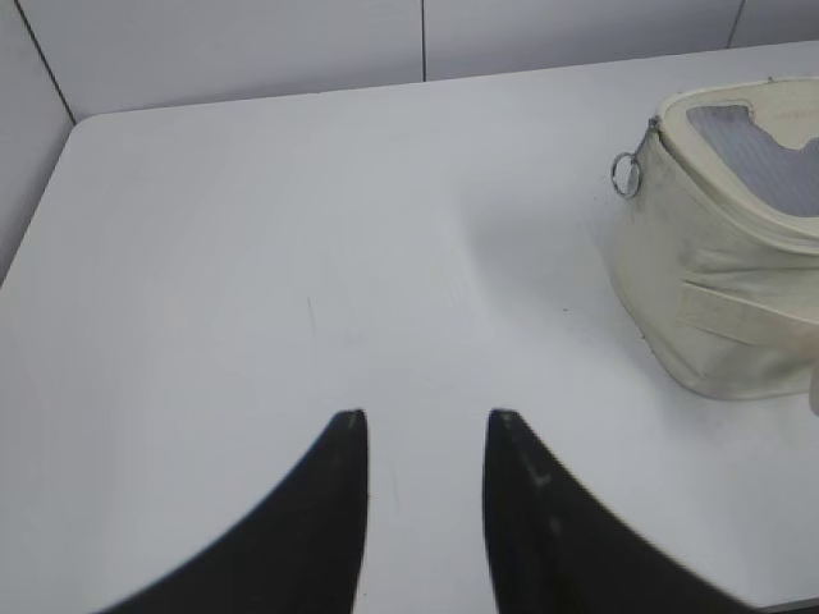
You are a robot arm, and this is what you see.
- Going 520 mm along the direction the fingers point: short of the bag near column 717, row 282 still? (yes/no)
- no
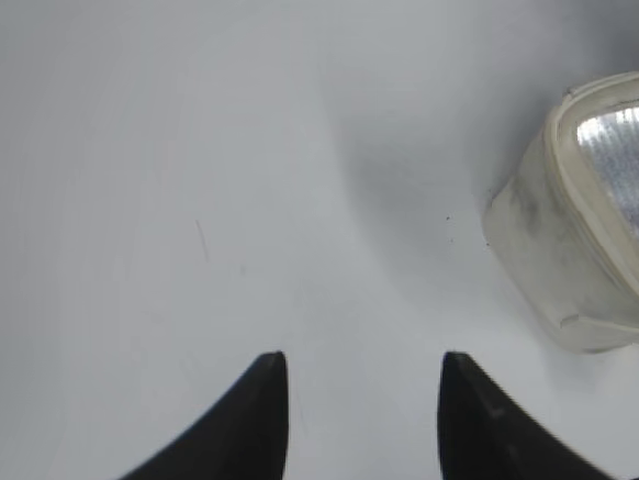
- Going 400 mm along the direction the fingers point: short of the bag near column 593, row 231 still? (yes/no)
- no
